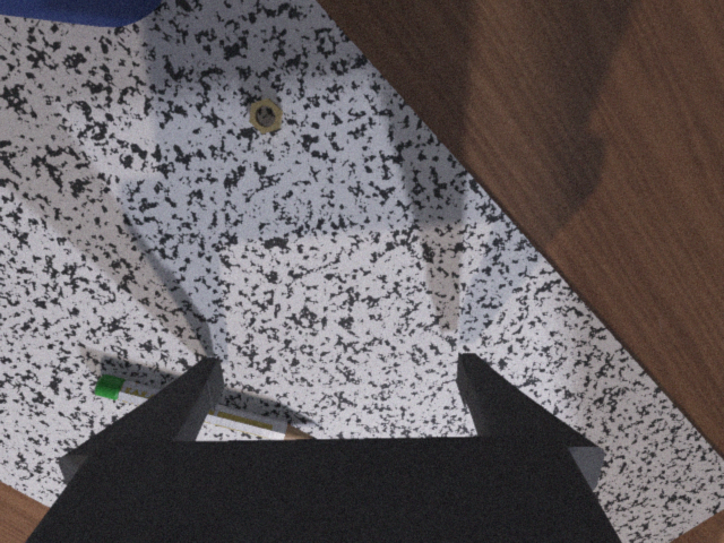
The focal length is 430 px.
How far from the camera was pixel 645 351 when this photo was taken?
0.187 meters

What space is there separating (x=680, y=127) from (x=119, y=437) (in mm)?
212

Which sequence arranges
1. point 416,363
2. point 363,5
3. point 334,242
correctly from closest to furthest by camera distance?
point 363,5 < point 334,242 < point 416,363

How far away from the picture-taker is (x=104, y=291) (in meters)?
0.163

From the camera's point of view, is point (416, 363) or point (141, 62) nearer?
point (141, 62)

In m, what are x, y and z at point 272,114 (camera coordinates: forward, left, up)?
(0.144, 0.030, 0.052)

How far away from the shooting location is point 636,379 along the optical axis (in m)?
0.190

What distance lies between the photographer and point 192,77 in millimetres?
138

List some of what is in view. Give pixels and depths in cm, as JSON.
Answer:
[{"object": "nut", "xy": [255, 115], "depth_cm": 13.9}, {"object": "pencil", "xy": [220, 415], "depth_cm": 17.7}]

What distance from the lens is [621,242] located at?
169 mm

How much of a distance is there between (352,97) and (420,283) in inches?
2.82

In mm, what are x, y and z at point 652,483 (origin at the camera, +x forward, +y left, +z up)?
(213, -143, -104)

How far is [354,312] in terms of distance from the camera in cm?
17.1

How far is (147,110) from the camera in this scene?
14.1 cm

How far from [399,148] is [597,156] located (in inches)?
2.84

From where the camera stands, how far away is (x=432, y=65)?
0.467 ft

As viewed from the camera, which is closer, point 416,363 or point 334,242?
point 334,242

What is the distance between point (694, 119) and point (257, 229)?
16.0 cm
